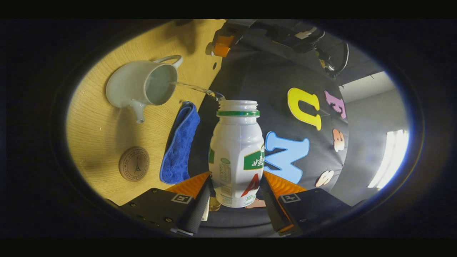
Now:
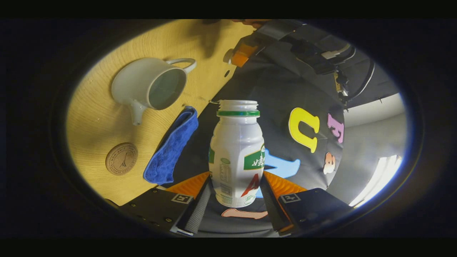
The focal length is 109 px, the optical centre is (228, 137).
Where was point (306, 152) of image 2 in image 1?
[312, 130]
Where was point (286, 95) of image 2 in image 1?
[279, 77]
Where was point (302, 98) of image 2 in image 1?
[295, 79]
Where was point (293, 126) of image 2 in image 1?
[294, 106]
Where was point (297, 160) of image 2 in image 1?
[306, 140]
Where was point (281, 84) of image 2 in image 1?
[271, 67]
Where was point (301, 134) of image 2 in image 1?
[303, 112]
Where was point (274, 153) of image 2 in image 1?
[281, 135]
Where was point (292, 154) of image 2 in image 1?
[299, 134]
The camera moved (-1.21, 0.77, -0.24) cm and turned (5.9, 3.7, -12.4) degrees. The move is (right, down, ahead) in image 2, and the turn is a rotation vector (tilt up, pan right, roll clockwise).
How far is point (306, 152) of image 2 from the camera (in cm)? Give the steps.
Same point in image 1: (312, 130)
Lens distortion: too large to triangulate
Estimated depth ≈ 52.3 cm
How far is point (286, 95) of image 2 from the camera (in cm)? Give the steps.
Same point in image 1: (279, 77)
Lens distortion: too large to triangulate
Estimated depth ≈ 56.3 cm
